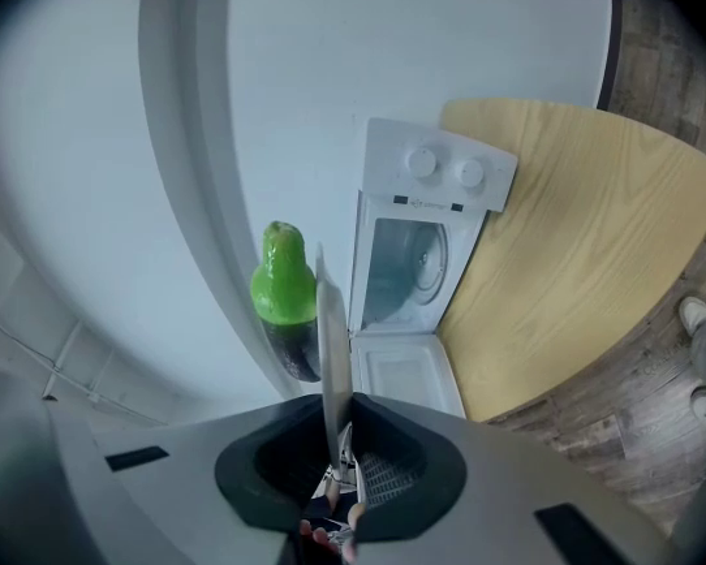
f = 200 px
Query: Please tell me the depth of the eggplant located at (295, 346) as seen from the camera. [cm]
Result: 9.7 centimetres
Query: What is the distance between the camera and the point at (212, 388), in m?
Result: 1.498 metres
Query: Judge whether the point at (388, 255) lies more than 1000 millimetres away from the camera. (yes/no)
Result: no
